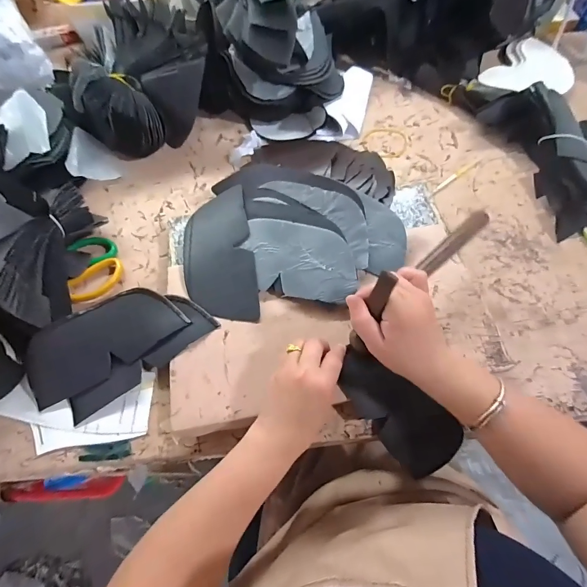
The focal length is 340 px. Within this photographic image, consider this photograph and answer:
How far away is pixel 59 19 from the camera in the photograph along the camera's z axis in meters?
0.72

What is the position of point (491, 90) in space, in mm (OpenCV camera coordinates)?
(348, -356, 599)

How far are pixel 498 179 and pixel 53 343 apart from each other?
2.232ft

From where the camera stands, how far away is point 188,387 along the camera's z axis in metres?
0.39

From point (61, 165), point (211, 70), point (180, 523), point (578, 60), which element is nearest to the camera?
point (180, 523)

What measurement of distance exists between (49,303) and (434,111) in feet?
2.25

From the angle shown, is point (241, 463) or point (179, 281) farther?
point (179, 281)

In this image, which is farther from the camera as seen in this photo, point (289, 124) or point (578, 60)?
point (578, 60)

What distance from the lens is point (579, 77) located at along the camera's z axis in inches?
27.29

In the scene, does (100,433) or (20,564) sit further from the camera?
(20,564)

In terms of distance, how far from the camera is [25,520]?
934mm

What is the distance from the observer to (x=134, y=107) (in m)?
0.51

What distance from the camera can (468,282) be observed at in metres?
0.45

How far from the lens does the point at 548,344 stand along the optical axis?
433 mm

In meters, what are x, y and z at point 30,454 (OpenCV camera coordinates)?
(-0.292, 0.179, 0.380)

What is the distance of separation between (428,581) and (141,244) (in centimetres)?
49.6

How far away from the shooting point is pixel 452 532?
262mm

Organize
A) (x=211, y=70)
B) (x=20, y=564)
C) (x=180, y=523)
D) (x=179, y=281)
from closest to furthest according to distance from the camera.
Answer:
(x=180, y=523), (x=179, y=281), (x=211, y=70), (x=20, y=564)

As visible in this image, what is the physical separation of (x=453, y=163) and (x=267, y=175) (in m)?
0.32

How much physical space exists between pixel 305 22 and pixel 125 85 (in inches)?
13.20

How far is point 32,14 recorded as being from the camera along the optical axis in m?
0.69

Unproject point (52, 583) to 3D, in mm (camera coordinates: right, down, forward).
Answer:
(-630, 757, 891)

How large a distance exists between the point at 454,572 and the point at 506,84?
30.81 inches
